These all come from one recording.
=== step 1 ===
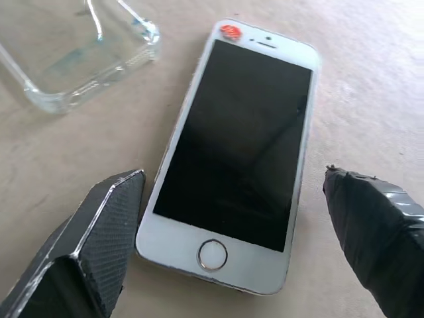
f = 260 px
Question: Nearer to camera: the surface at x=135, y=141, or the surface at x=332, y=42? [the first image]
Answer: Comparing the surface at x=135, y=141 and the surface at x=332, y=42, the smaller distance from the camera belongs to the surface at x=135, y=141.

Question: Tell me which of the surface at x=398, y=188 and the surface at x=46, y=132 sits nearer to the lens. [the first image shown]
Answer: Looking at the surface at x=398, y=188 and the surface at x=46, y=132, what sits nearer the lens is the surface at x=398, y=188.

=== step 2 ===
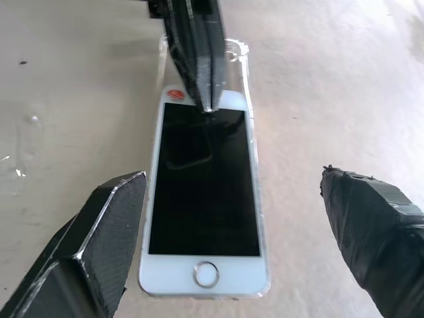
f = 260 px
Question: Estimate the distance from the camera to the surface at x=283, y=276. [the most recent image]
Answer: The range from the camera to the surface at x=283, y=276 is 5.3 inches.

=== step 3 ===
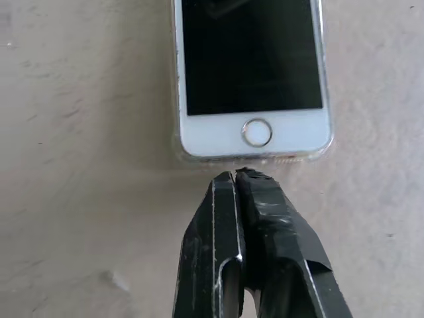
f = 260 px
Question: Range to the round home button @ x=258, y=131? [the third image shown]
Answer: The round home button @ x=258, y=131 lies at roughly 3.8 inches from the camera.

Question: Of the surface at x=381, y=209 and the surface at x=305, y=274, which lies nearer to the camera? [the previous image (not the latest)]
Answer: The surface at x=381, y=209 and the surface at x=305, y=274 differ in depth, and the closer of them is the surface at x=381, y=209.

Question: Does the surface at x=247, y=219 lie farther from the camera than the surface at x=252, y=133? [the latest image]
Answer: no

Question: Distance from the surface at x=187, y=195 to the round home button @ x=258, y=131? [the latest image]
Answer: distance from the round home button @ x=258, y=131 to the surface at x=187, y=195 is roughly 1.5 inches

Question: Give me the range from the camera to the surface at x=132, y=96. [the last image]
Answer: The depth at the surface at x=132, y=96 is 4.2 inches.

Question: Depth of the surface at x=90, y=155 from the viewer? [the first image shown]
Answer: From the lens, the surface at x=90, y=155 is about 4.1 inches away.

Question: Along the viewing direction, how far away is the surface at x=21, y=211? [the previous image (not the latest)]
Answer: The distance between the lens and the surface at x=21, y=211 is 5.0 inches.

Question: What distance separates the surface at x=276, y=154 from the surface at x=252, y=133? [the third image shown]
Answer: The straight-line distance between the surface at x=276, y=154 and the surface at x=252, y=133 is 0.5 inches.

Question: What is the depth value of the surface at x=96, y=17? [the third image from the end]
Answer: Looking through the camera, the surface at x=96, y=17 is about 5.1 inches away.

